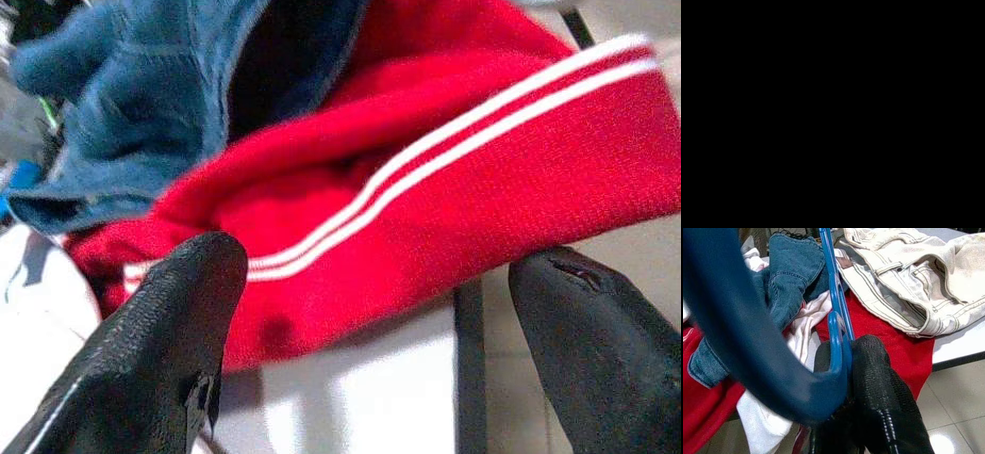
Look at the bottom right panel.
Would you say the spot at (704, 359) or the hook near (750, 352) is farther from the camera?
The spot at (704, 359).
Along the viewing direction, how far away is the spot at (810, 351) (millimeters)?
About 276mm.
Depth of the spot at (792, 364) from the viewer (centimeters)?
About 5cm.
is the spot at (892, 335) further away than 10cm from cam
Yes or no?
Yes.
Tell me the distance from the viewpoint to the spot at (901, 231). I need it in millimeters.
About 437mm.
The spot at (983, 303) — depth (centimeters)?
About 31cm.
